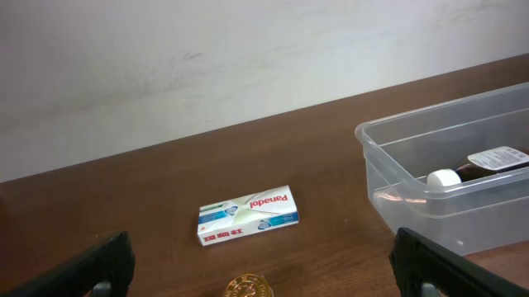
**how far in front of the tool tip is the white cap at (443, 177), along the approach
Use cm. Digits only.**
17.3

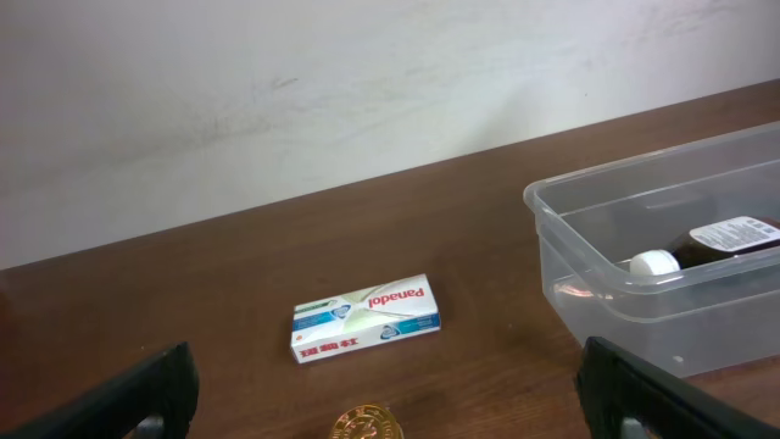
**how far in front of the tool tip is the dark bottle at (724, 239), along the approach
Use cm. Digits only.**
19.4

